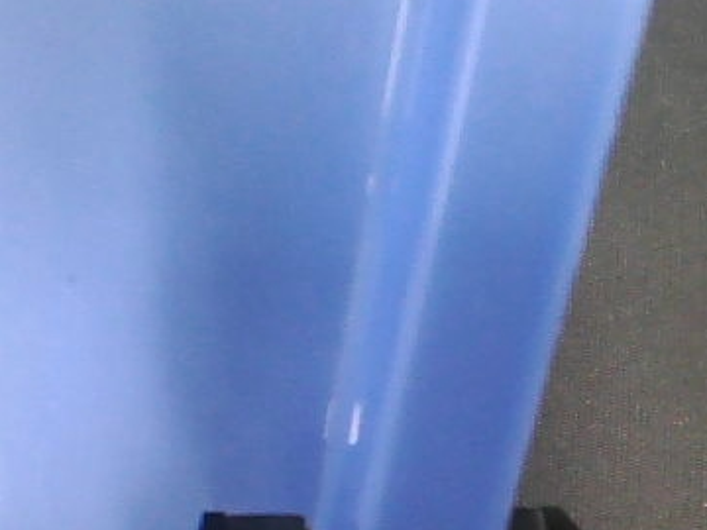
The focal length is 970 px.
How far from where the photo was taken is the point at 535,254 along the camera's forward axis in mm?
86

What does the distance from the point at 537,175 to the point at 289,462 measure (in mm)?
78

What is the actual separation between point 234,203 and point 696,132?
0.905 ft

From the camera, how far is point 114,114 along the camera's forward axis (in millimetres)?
139

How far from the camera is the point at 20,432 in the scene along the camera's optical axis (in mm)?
149

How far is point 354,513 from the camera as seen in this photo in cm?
9.4

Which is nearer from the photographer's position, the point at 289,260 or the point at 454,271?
the point at 454,271

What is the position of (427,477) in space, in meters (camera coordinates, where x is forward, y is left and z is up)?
(0.089, -0.007, -0.020)

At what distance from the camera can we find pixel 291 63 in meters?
0.135

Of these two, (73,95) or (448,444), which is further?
(73,95)

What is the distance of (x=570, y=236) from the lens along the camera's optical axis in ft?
0.281

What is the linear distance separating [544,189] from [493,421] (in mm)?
22

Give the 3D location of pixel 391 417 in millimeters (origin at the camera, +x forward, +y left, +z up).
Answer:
(91, -4, -14)

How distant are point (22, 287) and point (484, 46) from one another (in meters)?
0.089

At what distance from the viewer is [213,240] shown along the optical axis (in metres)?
0.143

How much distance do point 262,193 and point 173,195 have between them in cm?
1.3

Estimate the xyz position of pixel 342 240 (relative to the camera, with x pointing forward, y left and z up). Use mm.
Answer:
(139, 2, 4)

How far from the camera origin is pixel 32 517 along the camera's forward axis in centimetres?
15.2

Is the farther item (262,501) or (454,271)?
(262,501)

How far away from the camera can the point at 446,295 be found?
0.288 ft

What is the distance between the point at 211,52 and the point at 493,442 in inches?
2.86
